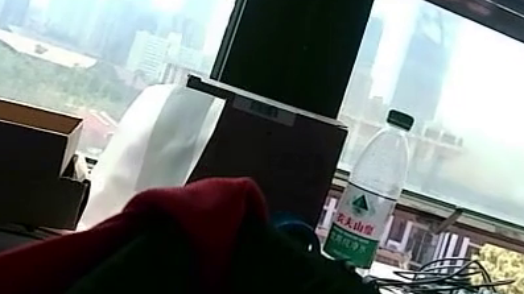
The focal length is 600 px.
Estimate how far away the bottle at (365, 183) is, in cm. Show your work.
True span ≈ 6.8 cm
Edges: (348, 177), (397, 196)
Span in the image = √((397 − 348)² + (196 − 177)²) = 53 px
Distance from the camera = focal length × true span ÷ span in the image = 600 × 6.8 ÷ 53 = 77.0 cm
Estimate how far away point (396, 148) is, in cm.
79.2
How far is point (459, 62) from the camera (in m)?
1.113
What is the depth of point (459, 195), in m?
1.159
